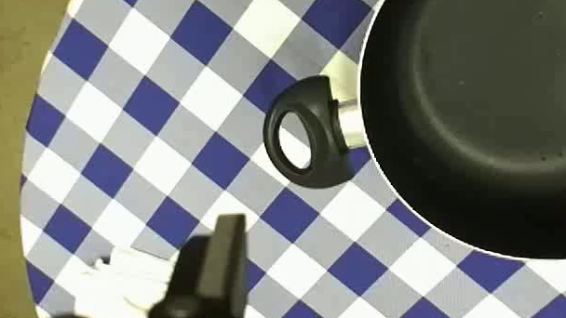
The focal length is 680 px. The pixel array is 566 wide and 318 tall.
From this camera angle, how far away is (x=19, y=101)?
165.3cm

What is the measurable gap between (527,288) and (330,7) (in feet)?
1.002

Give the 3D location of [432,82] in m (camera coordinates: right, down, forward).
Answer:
(0.124, -0.064, 0.564)

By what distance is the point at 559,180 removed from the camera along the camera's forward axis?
555 millimetres

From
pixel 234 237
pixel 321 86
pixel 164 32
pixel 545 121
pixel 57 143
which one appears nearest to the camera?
pixel 234 237

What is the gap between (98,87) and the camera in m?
0.654

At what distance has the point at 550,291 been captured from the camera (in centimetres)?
60.3

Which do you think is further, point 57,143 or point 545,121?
point 57,143

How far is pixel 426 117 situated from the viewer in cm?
57.4

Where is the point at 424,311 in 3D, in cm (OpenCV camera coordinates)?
(13.4, 14.5, 64.5)

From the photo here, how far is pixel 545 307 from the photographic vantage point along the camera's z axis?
0.610 meters

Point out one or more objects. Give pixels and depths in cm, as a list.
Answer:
- pot [563,68]: 53.1 cm

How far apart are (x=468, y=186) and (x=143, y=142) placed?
307mm

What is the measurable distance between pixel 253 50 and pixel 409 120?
5.95 inches

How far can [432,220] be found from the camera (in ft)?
1.642

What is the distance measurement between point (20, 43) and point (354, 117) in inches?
51.41

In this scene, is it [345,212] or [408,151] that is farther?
[345,212]

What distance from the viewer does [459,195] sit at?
55.2cm
